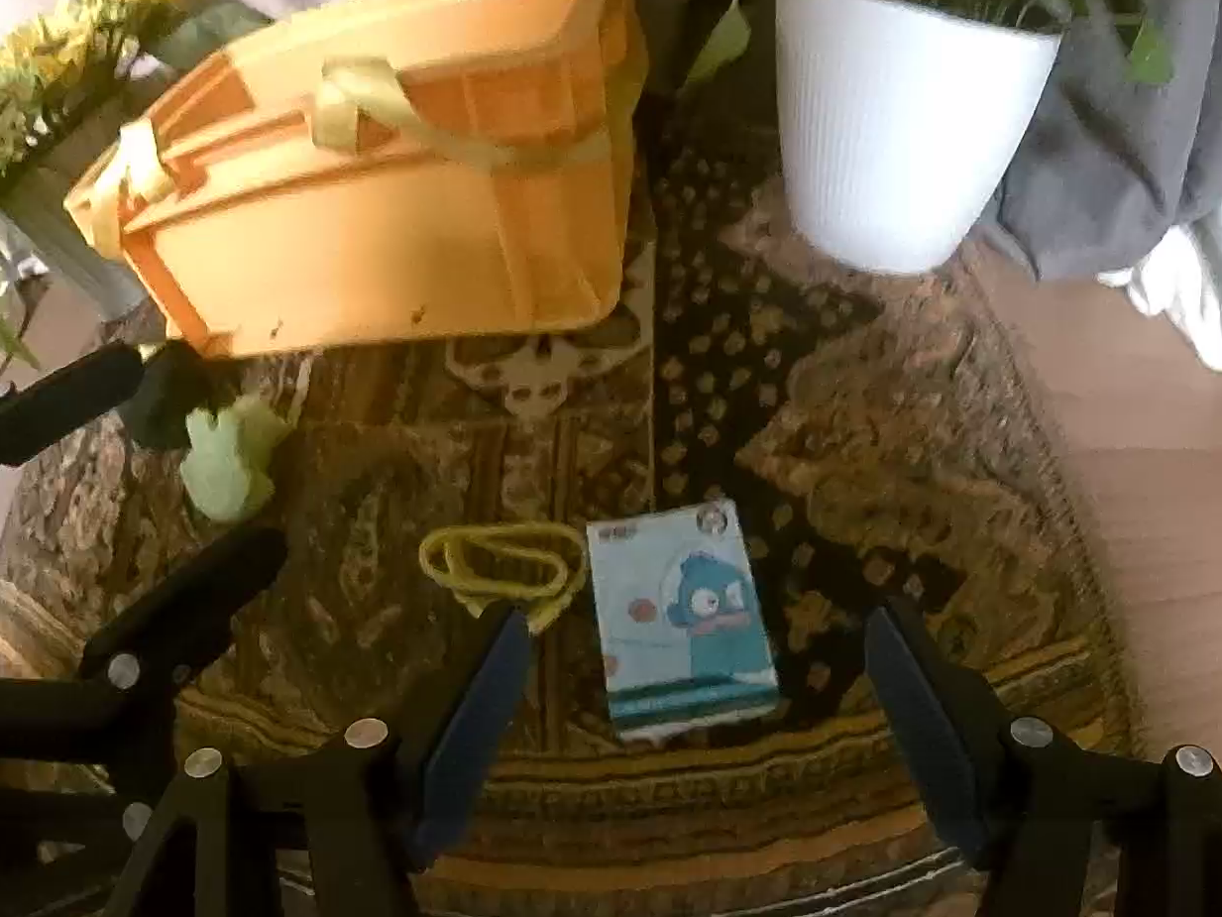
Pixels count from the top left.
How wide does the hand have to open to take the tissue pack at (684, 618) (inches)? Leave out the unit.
2.1
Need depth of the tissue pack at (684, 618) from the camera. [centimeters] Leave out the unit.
18.7
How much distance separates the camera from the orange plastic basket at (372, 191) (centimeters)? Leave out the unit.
21.5
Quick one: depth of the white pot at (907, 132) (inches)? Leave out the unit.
9.2
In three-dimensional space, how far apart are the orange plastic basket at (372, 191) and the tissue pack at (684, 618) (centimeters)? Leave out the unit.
21.0
